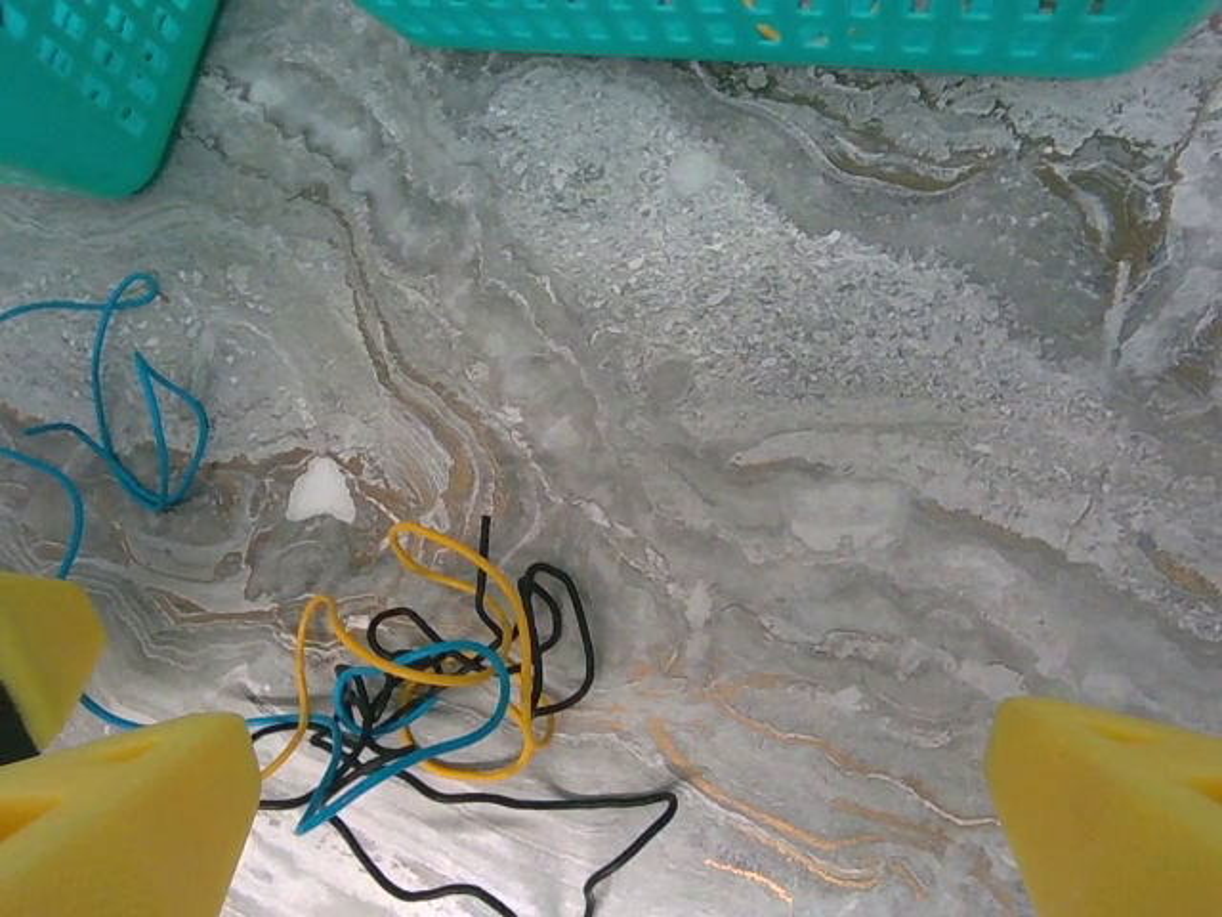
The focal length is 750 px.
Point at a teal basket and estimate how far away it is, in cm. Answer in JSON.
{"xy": [951, 37], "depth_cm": 15.0}
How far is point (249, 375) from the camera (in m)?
0.213
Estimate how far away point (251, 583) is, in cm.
19.8
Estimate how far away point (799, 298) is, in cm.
17.1
